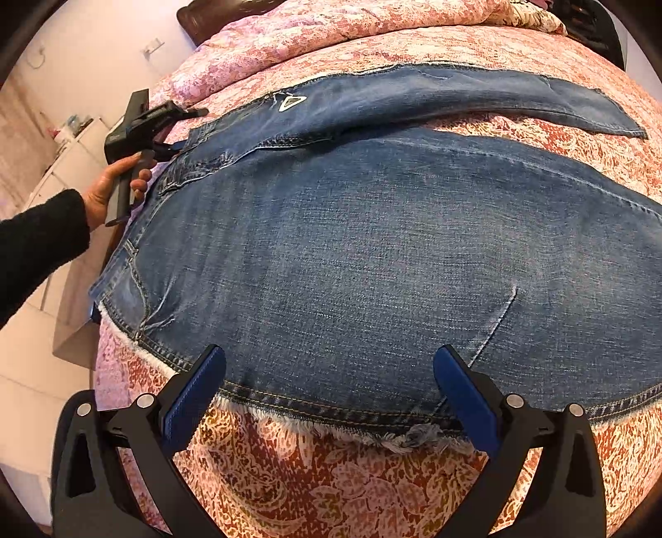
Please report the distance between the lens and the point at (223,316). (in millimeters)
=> That's 163 mm.
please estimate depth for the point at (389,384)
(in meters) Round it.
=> About 0.11 m.
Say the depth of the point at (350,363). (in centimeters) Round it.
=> That's 12 cm.
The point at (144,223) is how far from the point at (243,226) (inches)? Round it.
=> It comes to 7 in.
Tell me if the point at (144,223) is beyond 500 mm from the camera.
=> No
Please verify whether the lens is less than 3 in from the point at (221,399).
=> No
